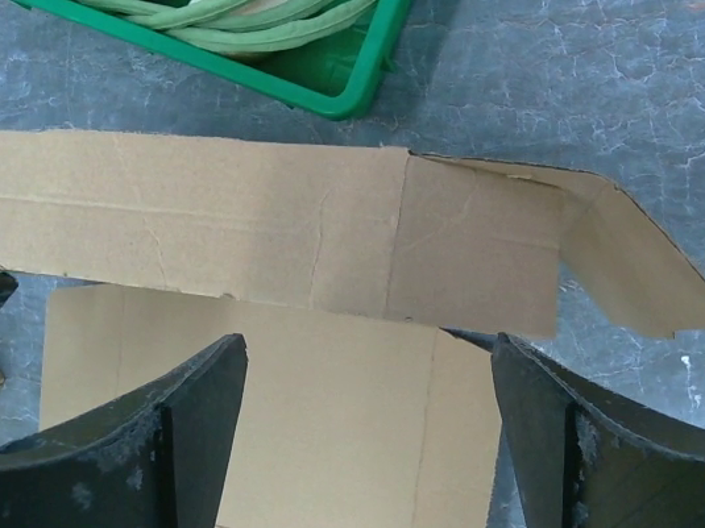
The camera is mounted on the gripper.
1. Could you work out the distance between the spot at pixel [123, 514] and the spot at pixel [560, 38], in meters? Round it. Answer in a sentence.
The spot at pixel [123, 514] and the spot at pixel [560, 38] are 0.36 meters apart.
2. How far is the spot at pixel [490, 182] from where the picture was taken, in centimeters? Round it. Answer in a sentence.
The spot at pixel [490, 182] lies at roughly 19 centimeters from the camera.
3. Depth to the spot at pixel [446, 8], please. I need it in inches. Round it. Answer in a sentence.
The spot at pixel [446, 8] has a depth from the camera of 14 inches.
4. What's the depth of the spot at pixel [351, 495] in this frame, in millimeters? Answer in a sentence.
The range from the camera to the spot at pixel [351, 495] is 367 millimeters.
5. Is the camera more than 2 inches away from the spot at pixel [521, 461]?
yep
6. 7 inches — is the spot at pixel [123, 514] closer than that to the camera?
yep
